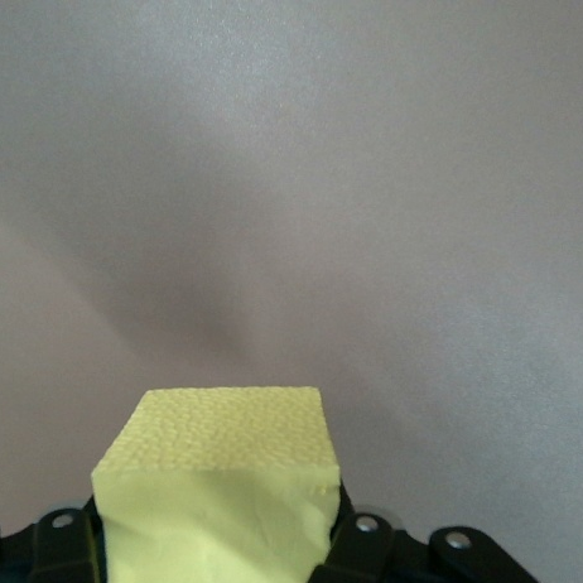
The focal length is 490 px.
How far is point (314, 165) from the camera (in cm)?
24.5
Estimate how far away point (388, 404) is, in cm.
27.1
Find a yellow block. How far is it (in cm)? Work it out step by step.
Location: (217, 482)
Edge pixels: (95, 496), (338, 496)
Apparent size = 338 - 95 = 243 px
Real size ≈ 5.9 cm
Distance = focal length × real size / apparent size = 490 × 5.9 / 243 = 11.9 cm
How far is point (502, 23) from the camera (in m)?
0.219
